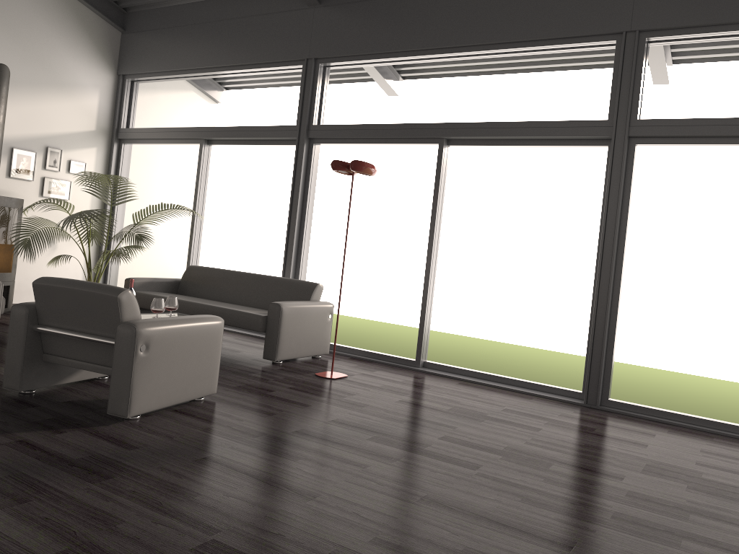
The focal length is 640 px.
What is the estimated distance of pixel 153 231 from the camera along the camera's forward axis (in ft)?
30.5

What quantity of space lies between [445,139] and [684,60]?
283 cm

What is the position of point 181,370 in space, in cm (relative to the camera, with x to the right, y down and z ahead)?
(-111, 70, 378)

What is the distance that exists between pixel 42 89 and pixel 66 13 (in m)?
1.02

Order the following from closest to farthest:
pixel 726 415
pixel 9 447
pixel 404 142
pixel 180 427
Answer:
pixel 9 447
pixel 180 427
pixel 726 415
pixel 404 142

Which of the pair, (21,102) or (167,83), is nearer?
(21,102)

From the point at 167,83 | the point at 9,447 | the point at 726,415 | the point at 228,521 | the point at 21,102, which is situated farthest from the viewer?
the point at 167,83

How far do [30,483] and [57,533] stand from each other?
0.48m

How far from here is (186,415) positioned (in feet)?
12.2

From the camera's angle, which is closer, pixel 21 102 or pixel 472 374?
pixel 472 374

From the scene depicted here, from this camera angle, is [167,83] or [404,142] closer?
[404,142]

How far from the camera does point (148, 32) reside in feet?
27.1

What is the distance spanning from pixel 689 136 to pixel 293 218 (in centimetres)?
387

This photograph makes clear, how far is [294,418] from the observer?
12.8 ft

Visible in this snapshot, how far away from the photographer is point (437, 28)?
240 inches

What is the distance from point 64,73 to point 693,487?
794 cm

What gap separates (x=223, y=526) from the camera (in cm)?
232

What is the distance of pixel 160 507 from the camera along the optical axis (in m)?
2.43

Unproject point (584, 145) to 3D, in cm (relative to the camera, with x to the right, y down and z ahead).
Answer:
(184, -92, 548)

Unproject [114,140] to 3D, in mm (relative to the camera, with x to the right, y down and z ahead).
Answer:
(-3397, -1492, 8516)

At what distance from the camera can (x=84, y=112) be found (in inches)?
323

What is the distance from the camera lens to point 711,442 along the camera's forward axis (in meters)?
4.43

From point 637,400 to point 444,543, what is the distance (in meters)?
3.94
